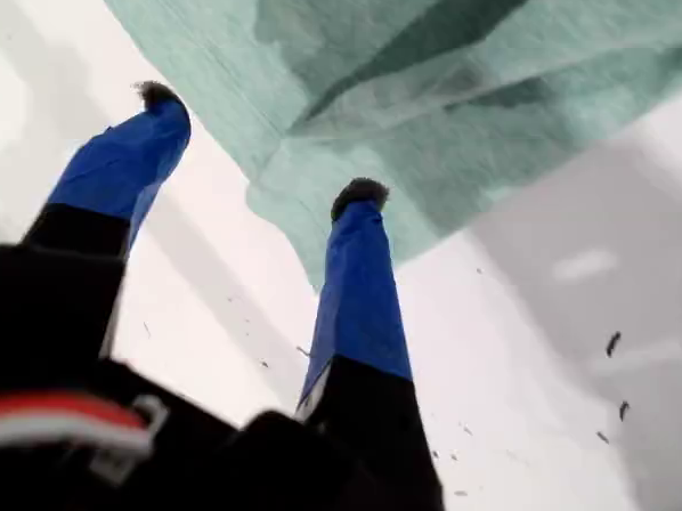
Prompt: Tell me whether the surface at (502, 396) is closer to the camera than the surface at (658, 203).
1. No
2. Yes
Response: 1.

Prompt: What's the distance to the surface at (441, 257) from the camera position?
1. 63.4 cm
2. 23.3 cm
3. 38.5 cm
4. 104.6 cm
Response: 2.

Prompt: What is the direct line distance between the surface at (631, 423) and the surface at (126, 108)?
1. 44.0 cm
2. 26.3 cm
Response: 2.

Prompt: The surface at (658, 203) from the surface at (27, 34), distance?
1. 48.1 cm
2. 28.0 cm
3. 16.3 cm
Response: 2.

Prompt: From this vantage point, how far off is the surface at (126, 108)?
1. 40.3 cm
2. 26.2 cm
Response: 2.

